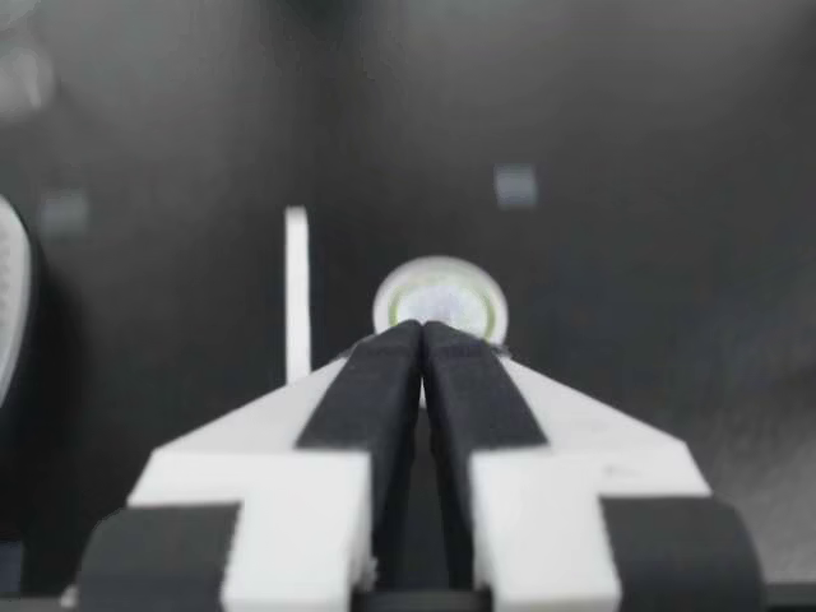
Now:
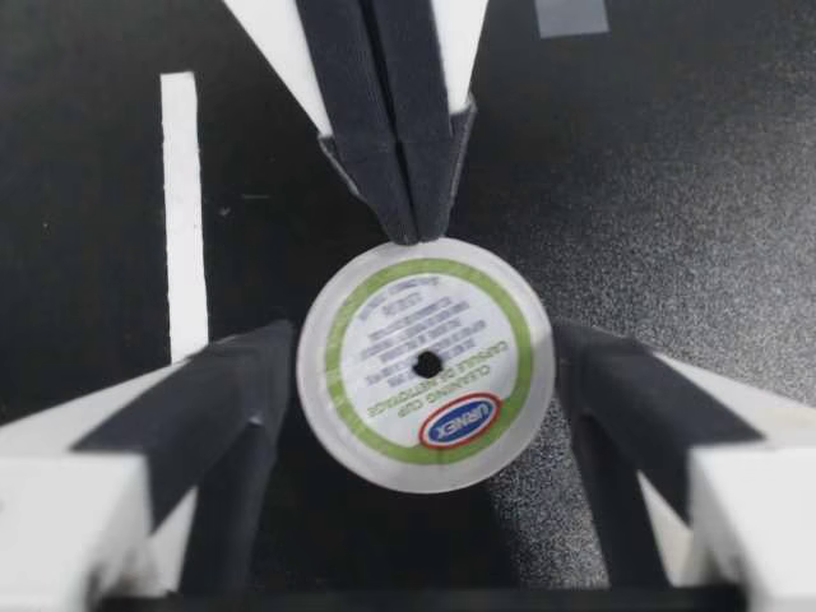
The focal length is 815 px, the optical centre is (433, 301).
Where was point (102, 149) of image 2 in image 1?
[253, 243]
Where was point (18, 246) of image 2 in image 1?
[203, 290]
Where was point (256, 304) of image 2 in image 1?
[338, 321]
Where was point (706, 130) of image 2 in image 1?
[594, 238]
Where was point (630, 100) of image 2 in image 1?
[550, 223]
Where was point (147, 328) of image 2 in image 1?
[274, 332]
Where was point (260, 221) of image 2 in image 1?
[341, 279]
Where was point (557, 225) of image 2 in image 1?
[510, 283]
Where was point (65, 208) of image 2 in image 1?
[231, 272]
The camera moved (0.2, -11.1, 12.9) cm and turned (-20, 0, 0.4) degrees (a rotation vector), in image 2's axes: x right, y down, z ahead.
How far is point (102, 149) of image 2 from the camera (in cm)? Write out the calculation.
Match in image 1: (253, 243)
Lens distortion: small
Corrected for the turn = (253, 243) rotated by (20, 0, -0.4) degrees = (235, -62)
Shift in y = -62 - 149 = -211 px
Pixels from centre = -62 - 301 = -363 px
Depth = (focal length × move down - pixels from centre × move ahead) / shift = (815 × (-11.1) - (-363) × 12.9) / (-211) = (-9046.5 - (-4682.7)) / (-211) = -4363.8 / (-211) = 20.7 cm
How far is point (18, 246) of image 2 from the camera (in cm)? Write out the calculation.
Match in image 1: (203, 290)
Lens distortion: small
Corrected for the turn = (203, 290) rotated by (20, 0, -0.4) degrees = (186, -6)
Shift in y = -6 - 246 = -252 px
Pixels from centre = -6 - 301 = -307 px
Depth = (focal length × move down - pixels from centre × move ahead) / shift = (815 × (-11.1) - (-307) × 12.9) / (-252) = (-9046.5 - (-3960.3)) / (-252) = -5086.2 / (-252) = 20.2 cm
